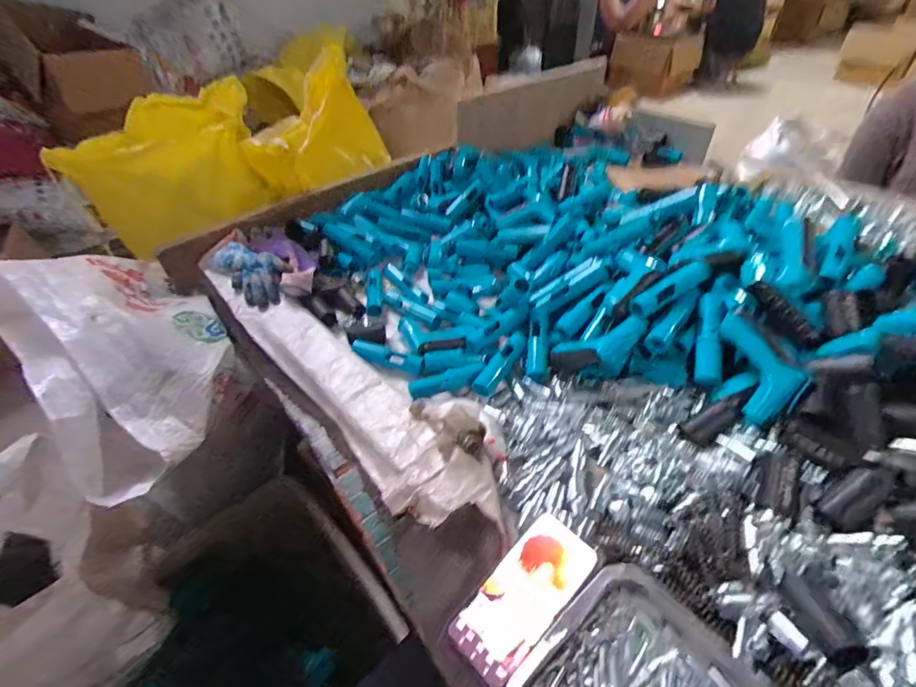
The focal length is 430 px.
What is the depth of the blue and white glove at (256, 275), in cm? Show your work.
Endpoints: (211, 261), (280, 287)
Actual span ~ 13.6 cm
Apparent span = sqrt((280 - 211)**2 + (287 - 261)**2) = 74 px
Depth = focal length * actual span / apparent span = 430 * 13.6 / 74 = 79.0 cm
